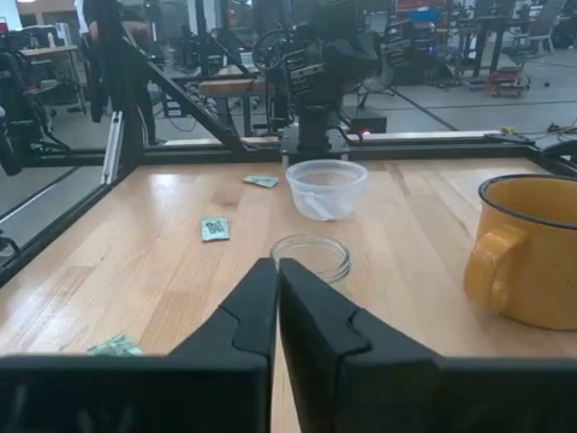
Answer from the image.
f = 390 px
Query: left or right to line up w/ the amber-orange mug?
Options: right | left
Result: right
Query: Let me know the depth of the amber-orange mug.
Options: 0.577 metres | 2.489 metres | 1.199 metres | 0.278 metres
Result: 0.278 metres
